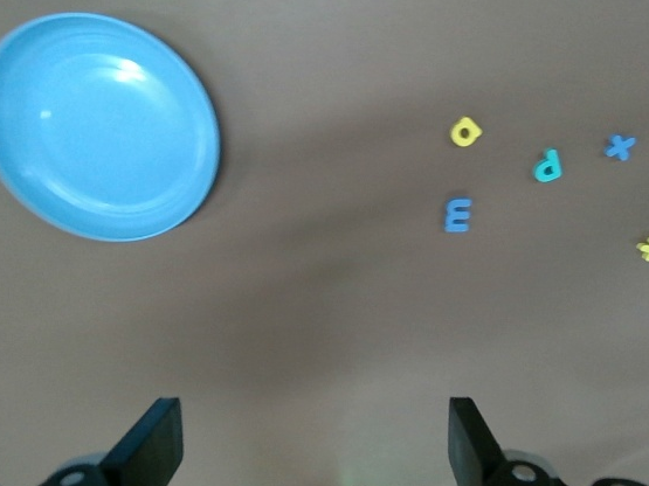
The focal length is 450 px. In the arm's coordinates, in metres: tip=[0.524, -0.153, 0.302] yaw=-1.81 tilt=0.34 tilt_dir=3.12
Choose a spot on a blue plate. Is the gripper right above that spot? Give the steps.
Blue plate: at (96, 126)
Where the gripper would land: (310, 172)
Offset right in the image ≈ -0.191 m
Offset up in the image ≈ 0.052 m
Image right, in the arm's axes = (cos(yaw), sin(yaw)) = (cos(-1.81), sin(-1.81)) = (-0.237, -0.972)
Image up, in the arm's axes = (-sin(yaw), cos(yaw)) = (0.972, -0.237)
Move = offset right × image right + offset up × image up = -0.191 × (-0.237, -0.972) + 0.052 × (0.972, -0.237) = (0.096, 0.173) m
Goal = tip + move = (0.524, -0.153) + (0.096, 0.173) = (0.620, 0.020) m
Length of the move = √(0.096² + 0.173²) = 0.198 m
Lined up (within 0.02 m)? 0.198 ≥ 0.02, so no
